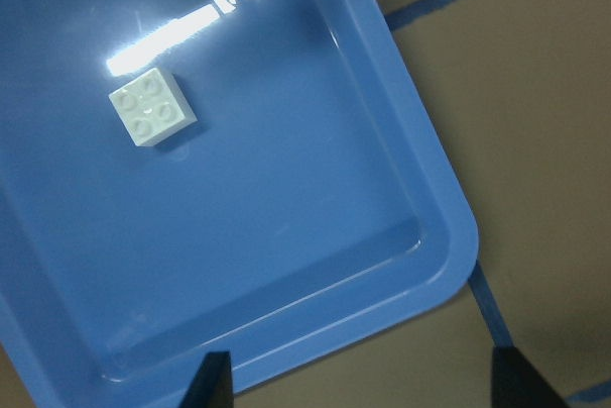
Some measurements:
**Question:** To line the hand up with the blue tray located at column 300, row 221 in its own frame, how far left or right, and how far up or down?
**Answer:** Left: 0.026 m, up: 0.029 m

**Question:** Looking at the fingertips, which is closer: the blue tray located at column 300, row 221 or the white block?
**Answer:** Nearer: the blue tray

